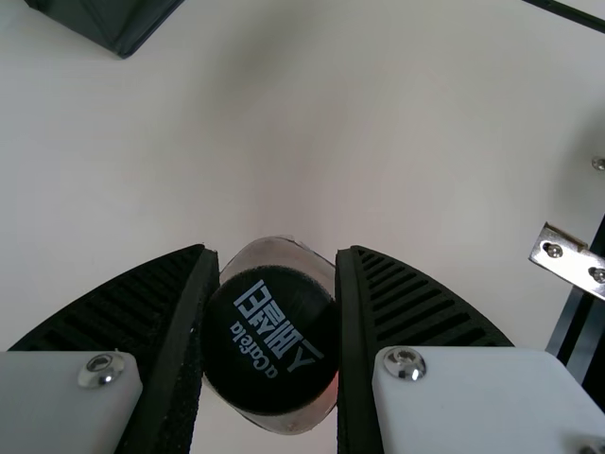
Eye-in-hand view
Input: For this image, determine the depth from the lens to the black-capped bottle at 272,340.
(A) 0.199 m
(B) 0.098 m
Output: B
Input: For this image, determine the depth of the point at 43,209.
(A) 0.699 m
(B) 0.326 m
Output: B
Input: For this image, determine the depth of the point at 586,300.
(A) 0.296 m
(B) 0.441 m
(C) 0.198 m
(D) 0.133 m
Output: A
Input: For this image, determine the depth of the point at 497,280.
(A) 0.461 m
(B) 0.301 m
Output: B
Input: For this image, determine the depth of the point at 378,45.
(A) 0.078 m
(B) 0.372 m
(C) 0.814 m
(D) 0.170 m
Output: B
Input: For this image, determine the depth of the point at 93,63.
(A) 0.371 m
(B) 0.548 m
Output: A
